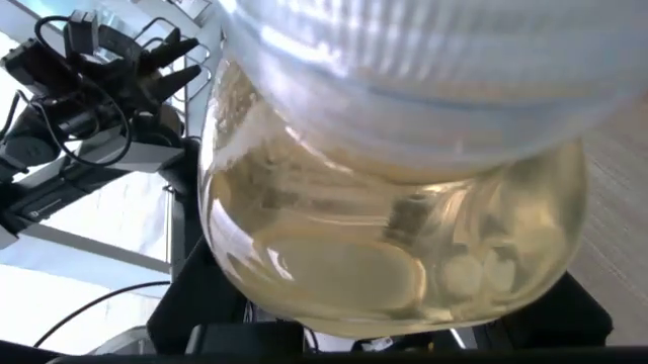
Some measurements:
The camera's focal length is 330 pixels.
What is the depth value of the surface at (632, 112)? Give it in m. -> 0.377 metres.
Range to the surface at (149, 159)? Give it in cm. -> 41.4 centimetres.
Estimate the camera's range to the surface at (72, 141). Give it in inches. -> 15.0 inches.
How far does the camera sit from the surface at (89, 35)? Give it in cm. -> 34.2 centimetres.
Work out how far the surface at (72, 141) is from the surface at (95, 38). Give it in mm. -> 120 millimetres.
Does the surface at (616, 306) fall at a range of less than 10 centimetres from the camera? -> No.
